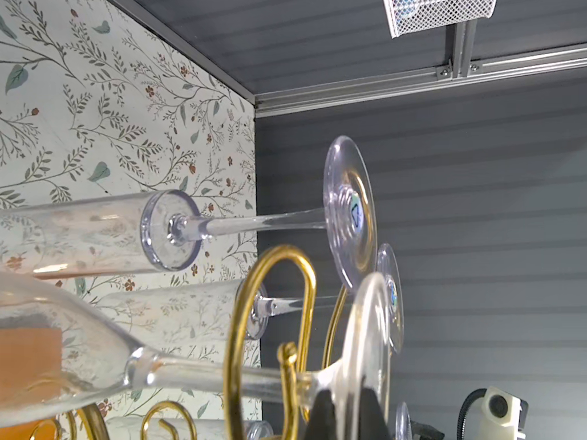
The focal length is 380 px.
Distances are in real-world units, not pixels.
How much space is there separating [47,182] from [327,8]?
1.404ft

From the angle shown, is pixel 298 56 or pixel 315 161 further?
pixel 315 161

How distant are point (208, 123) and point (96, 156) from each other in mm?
244

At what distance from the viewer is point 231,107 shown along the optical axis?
76.0 cm

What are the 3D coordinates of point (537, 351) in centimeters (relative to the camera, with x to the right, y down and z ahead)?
(45.9, 23.0, 67.9)

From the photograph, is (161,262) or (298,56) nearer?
(161,262)

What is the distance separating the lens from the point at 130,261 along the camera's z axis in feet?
0.743

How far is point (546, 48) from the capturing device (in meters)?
0.670

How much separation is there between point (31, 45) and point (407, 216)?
0.645m

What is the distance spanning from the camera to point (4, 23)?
38.7cm

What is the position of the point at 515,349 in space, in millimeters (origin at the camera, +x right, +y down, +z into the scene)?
(423, 229, 694)

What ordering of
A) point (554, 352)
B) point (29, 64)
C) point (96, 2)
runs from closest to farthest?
point (29, 64), point (96, 2), point (554, 352)

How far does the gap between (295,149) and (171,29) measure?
35.9 cm

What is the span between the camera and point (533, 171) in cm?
69.5

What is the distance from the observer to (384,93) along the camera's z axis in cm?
80.9

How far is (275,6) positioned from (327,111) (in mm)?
324

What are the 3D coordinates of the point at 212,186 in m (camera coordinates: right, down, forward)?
(-0.135, -0.057, 0.688)

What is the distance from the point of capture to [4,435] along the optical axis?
14.20 inches

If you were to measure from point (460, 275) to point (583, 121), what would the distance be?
369mm

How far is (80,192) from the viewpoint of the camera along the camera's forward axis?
0.455 m

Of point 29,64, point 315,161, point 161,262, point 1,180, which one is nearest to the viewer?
point 161,262

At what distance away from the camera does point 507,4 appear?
0.544 meters

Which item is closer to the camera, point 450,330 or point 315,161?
point 450,330
